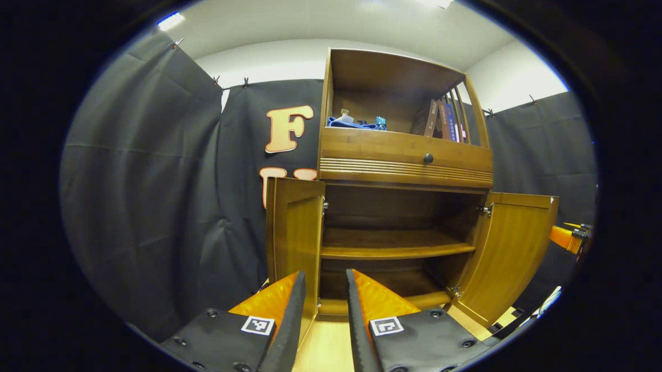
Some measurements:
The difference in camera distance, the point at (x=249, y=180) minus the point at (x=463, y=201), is 16.3 inches.
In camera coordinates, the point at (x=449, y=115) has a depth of 24.7 inches.
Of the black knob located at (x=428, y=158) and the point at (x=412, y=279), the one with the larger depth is the point at (x=412, y=279).
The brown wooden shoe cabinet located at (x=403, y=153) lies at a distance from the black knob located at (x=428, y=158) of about 2.7 inches.
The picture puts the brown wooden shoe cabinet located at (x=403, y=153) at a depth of 17.2 inches.
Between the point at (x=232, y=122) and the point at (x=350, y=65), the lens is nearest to the point at (x=350, y=65).
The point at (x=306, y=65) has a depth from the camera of 41.8 inches.
